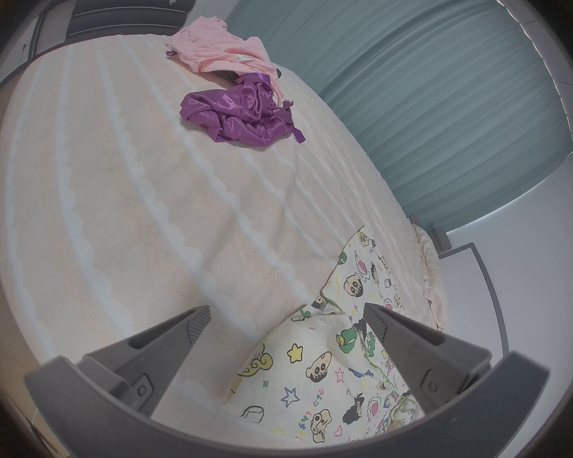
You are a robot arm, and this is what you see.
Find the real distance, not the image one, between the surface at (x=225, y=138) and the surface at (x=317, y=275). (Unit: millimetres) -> 245 mm
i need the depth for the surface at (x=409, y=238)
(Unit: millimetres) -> 833 mm
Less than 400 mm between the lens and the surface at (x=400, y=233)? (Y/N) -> N
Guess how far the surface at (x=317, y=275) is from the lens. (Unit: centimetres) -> 22 cm
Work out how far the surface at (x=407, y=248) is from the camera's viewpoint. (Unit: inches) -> 27 in
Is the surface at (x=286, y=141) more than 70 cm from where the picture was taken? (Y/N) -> N
